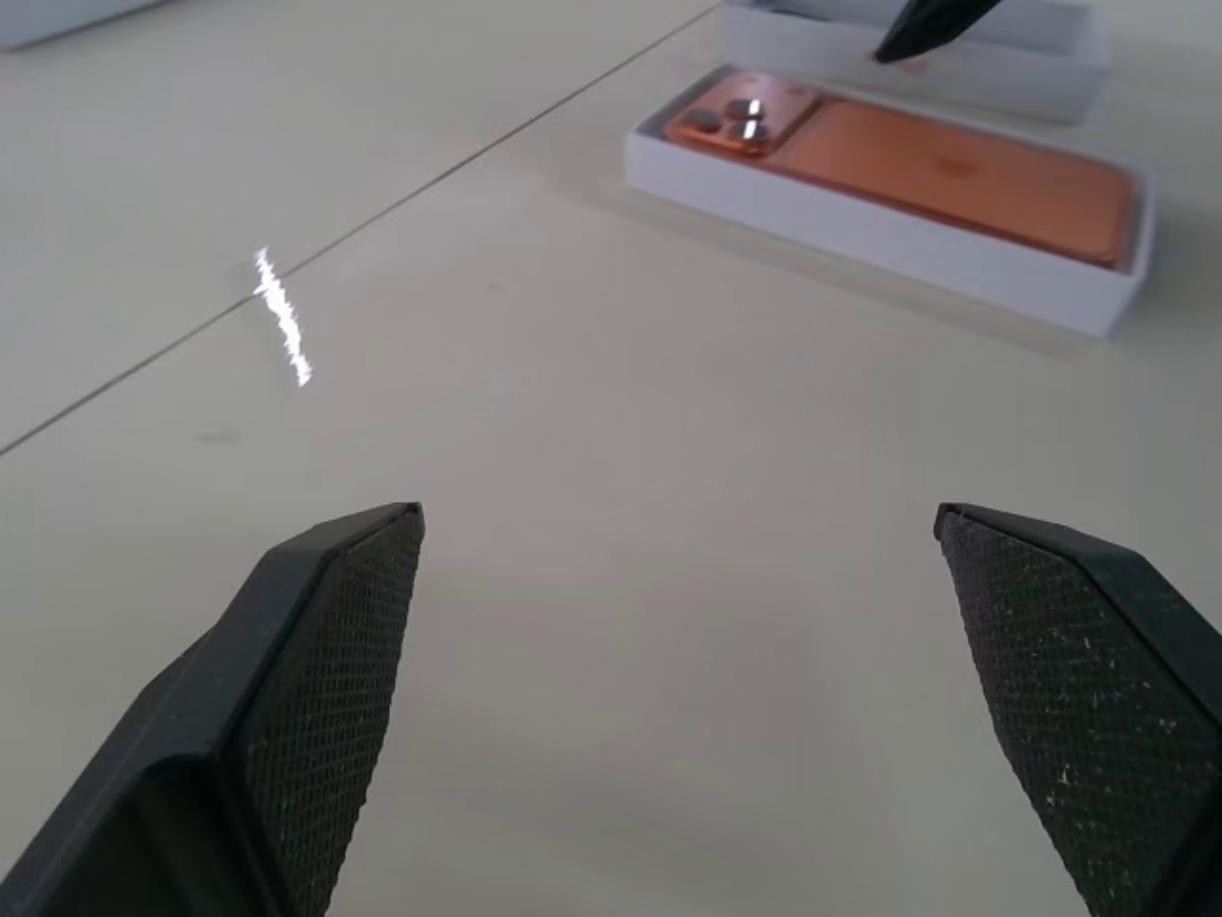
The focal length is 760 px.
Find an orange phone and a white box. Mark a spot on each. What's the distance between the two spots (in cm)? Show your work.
Orange phone: at (923, 169), depth ≈ 26.9 cm
White box: at (898, 243), depth ≈ 25.3 cm
Difference in the image plane ≈ 3.5 cm
Depth difference = 26.9 - 25.3 = 1.6 cm
Distance = √(difference in the image plane² + depth difference²) = √(3.5² + 1.6²) = 3.8 cm
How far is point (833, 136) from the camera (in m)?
0.284
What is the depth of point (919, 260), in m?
0.253
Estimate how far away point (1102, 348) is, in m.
0.232
